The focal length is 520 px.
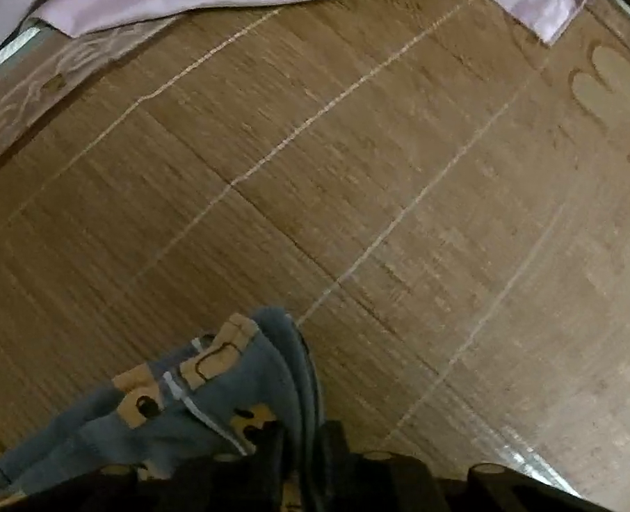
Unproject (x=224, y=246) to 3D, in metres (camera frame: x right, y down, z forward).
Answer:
(-0.040, -0.004, 0.230)

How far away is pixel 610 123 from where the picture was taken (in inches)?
11.82

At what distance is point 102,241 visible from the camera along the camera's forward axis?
0.221 m

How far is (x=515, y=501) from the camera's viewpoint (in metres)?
0.075

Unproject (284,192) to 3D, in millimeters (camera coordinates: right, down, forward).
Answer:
(-14, -30, 243)

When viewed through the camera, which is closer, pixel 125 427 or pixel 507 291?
pixel 125 427

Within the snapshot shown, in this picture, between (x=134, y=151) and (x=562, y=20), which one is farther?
(x=562, y=20)

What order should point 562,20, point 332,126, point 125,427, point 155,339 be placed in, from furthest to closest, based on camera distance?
point 562,20 → point 332,126 → point 155,339 → point 125,427

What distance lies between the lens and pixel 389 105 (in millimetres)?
270

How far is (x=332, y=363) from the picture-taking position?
222 millimetres

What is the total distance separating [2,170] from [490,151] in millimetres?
258

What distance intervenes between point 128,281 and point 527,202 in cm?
20.9

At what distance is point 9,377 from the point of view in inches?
7.67

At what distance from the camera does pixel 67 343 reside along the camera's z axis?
20.5cm

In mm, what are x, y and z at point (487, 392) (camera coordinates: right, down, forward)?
(83, 63, 230)

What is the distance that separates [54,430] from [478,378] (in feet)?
0.633

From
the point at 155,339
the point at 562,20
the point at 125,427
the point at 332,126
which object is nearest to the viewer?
the point at 125,427

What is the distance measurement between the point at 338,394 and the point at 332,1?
0.225 m

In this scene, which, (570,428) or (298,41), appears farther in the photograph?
(298,41)

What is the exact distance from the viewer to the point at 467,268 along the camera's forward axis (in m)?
0.248

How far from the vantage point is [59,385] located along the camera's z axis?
198mm

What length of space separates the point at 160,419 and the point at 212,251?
8.2 centimetres

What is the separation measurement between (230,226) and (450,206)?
0.110 m
